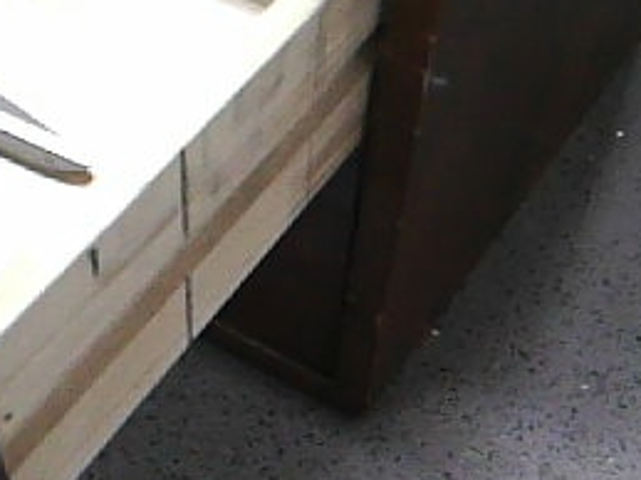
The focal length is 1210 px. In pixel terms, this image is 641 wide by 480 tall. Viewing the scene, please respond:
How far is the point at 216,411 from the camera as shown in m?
0.375

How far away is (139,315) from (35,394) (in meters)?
0.030

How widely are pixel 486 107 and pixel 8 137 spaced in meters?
0.127

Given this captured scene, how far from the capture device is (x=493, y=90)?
0.329 metres

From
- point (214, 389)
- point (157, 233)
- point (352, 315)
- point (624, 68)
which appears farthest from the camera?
point (624, 68)

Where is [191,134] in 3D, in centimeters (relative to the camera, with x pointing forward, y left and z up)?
(21.5, 2.3, 1.8)

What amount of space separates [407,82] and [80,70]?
8.0cm

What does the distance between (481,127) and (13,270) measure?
174 millimetres

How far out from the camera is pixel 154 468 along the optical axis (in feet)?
1.182

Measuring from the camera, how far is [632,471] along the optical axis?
37.1 centimetres

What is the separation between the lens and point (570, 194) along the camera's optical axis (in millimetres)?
452

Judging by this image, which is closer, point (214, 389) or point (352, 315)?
point (352, 315)

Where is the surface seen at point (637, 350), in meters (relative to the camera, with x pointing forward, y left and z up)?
(0.404, -0.107, -0.037)

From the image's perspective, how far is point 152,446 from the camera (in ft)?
1.198

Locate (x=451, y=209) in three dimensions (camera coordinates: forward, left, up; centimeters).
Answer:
(34.8, -3.8, 0.9)

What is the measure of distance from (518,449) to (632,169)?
14.2cm

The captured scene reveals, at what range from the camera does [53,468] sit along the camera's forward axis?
0.718 feet

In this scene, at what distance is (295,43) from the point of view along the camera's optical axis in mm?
237

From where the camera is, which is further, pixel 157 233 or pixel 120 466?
pixel 120 466

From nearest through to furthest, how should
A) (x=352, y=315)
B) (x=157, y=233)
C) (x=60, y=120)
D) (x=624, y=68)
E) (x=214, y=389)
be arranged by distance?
(x=157, y=233)
(x=60, y=120)
(x=352, y=315)
(x=214, y=389)
(x=624, y=68)

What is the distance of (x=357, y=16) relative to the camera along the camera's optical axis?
256 millimetres

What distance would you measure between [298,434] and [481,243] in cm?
9.6
